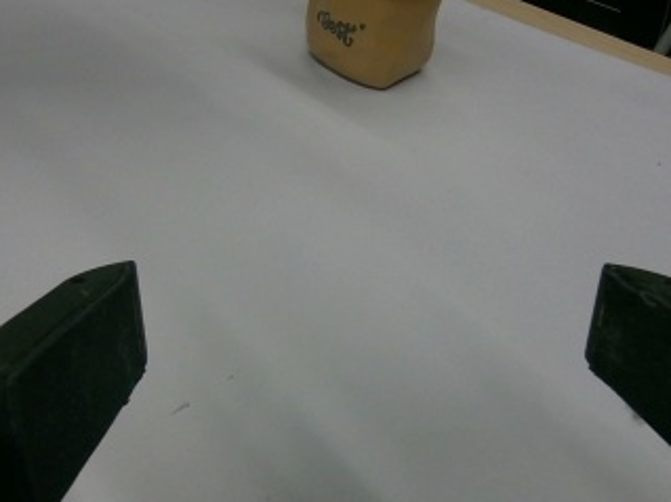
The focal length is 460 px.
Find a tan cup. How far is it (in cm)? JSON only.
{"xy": [371, 34], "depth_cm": 26.5}
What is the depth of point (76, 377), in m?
0.07
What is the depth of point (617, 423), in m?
0.16
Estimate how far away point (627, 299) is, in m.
0.08
